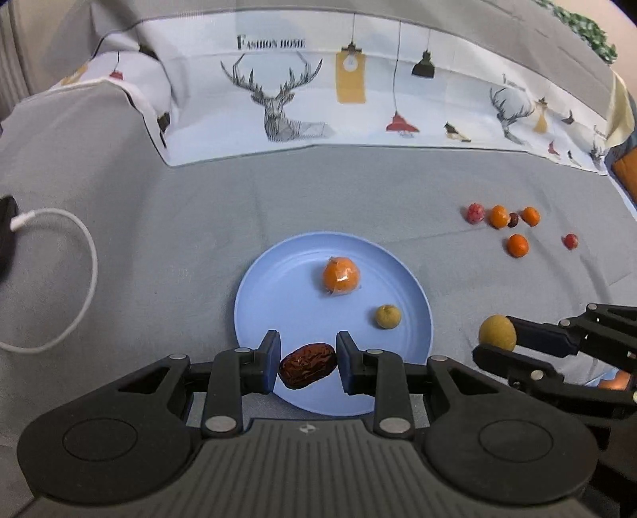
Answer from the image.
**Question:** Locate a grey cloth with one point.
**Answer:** (199, 207)

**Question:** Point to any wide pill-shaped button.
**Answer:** I don't see the wide pill-shaped button anywhere in the frame.

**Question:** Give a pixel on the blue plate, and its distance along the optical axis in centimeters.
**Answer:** (271, 295), 30.3 cm

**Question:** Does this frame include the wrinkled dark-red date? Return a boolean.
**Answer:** True

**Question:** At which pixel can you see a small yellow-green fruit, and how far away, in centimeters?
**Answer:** (388, 317), 29.1 cm

